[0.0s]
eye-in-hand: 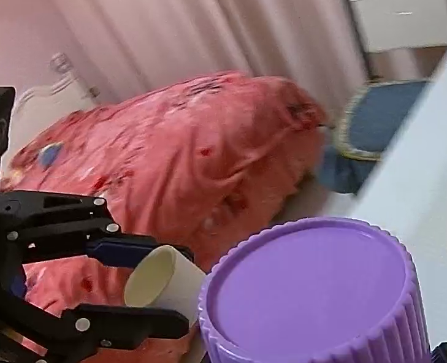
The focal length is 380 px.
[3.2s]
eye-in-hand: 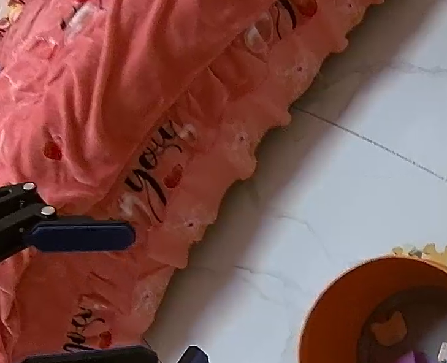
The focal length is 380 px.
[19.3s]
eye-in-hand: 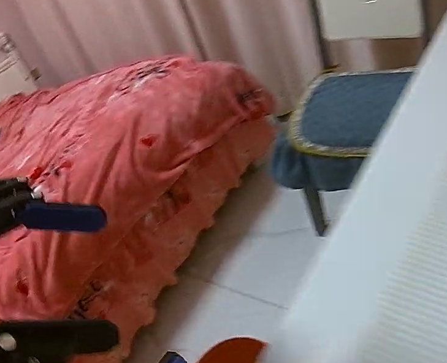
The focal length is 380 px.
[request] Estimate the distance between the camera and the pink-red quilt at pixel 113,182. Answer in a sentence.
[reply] Seen from the camera, the pink-red quilt at pixel 113,182 lies at a depth of 3.4 ft.
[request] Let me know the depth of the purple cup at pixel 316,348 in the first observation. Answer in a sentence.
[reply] From where the picture was taken, the purple cup at pixel 316,348 in the first observation is about 0.2 ft away.
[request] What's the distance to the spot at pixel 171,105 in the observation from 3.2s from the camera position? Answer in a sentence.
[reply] In camera coordinates, the spot at pixel 171,105 in the observation from 3.2s has a depth of 2.4 ft.
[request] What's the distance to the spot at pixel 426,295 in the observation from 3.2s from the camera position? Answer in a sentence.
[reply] The range from the camera to the spot at pixel 426,295 in the observation from 3.2s is 1.7 ft.
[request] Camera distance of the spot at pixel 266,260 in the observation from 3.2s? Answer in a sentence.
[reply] The range from the camera to the spot at pixel 266,260 in the observation from 3.2s is 2.8 ft.
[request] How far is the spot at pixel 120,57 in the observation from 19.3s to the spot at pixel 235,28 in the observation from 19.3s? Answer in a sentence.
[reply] The real-world distance between the spot at pixel 120,57 in the observation from 19.3s and the spot at pixel 235,28 in the observation from 19.3s is approximately 2.9 ft.
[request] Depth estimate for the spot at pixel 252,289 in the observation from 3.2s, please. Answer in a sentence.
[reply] Seen from the camera, the spot at pixel 252,289 in the observation from 3.2s lies at a depth of 2.8 ft.
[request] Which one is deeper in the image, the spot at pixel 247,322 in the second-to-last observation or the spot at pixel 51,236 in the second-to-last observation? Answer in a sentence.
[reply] Comparing the spot at pixel 247,322 in the second-to-last observation and the spot at pixel 51,236 in the second-to-last observation, the more distant object is the spot at pixel 247,322 in the second-to-last observation.
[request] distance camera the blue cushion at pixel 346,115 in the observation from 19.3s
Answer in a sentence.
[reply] The range from the camera to the blue cushion at pixel 346,115 in the observation from 19.3s is 3.1 ft.
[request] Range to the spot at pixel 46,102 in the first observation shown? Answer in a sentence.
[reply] The spot at pixel 46,102 in the first observation shown is at a depth of 9.5 ft.
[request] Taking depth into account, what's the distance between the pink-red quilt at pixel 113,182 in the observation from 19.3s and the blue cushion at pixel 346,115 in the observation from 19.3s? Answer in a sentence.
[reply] The vector from the pink-red quilt at pixel 113,182 in the observation from 19.3s to the blue cushion at pixel 346,115 in the observation from 19.3s has a length of 2.2 ft.
